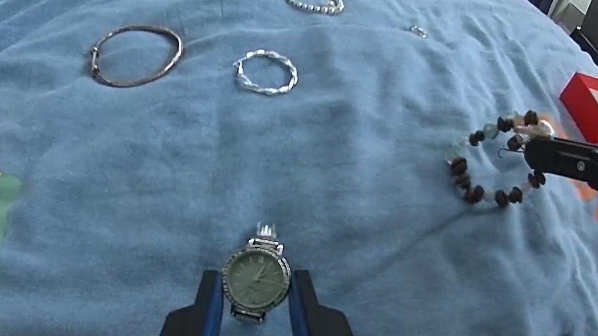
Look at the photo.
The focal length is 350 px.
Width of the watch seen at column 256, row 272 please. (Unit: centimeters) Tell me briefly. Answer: Best guess: 2.5 cm.
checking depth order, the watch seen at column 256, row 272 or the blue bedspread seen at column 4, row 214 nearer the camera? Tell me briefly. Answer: Closer: the watch
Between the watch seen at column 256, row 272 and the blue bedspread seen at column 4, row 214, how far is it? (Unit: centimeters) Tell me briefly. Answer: My estimate is 14.4 cm.
